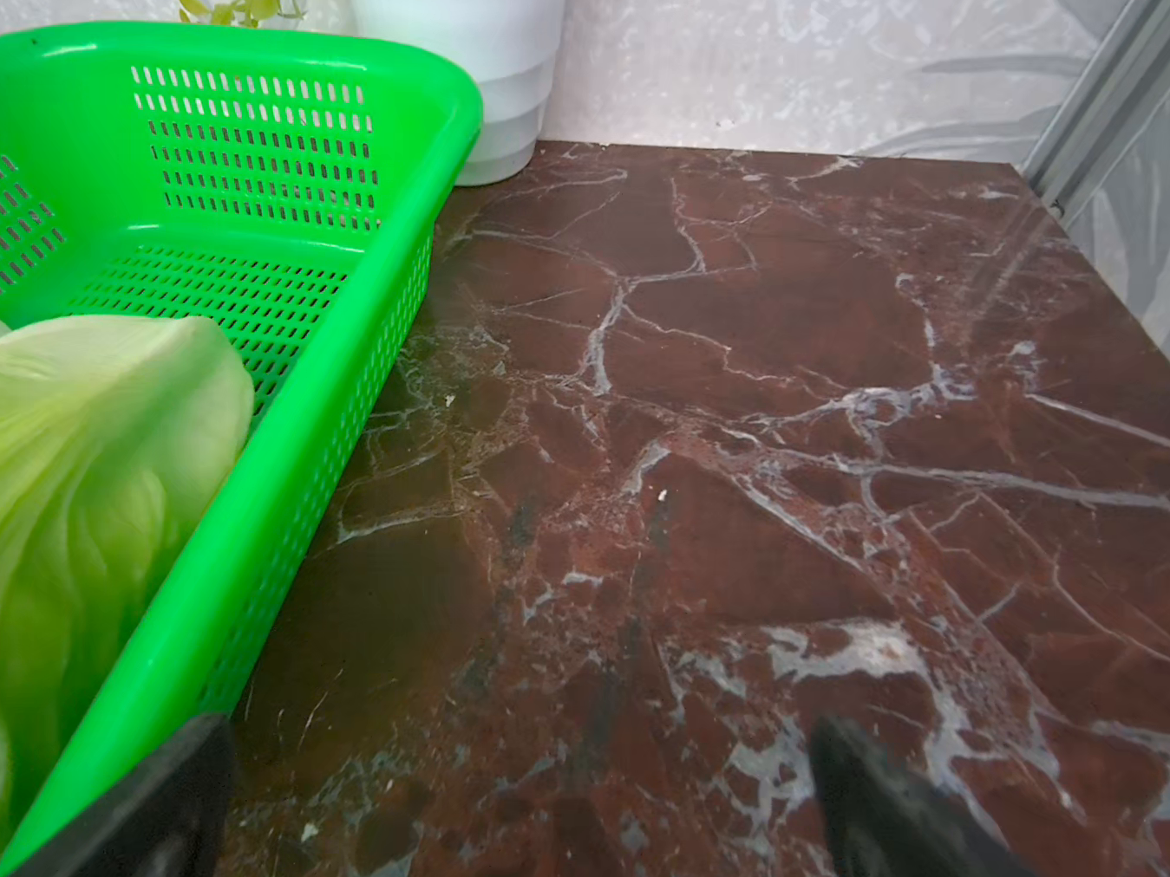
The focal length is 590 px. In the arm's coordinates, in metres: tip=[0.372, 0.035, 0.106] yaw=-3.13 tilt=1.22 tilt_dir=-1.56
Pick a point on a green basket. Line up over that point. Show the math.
Green basket: at (160, 170)
Spot straight below the gripper: (521, 850)
Offset right in the image ≈ -0.203 m
Offset up in the image ≈ 0.289 m
Image right, in the arm's axes = (cos(yaw), sin(yaw)) = (cos(-3.13), sin(-3.13)) = (-1.000, -0.012)
Image up, in the arm's axes = (-sin(yaw), cos(yaw)) = (0.012, -1.000)
Move = offset right × image right + offset up × image up = -0.203 × (-1.000, -0.012) + 0.289 × (0.012, -1.000) = (0.206, -0.287) m
Goal = tip + move = (0.372, 0.035) + (0.206, -0.287) = (0.578, -0.252) m
Length of the move = √(0.206² + (-0.287)²) = 0.353 m
Lined up to begin with (within 0.02 m)? 0.353 ≥ 0.02, so no
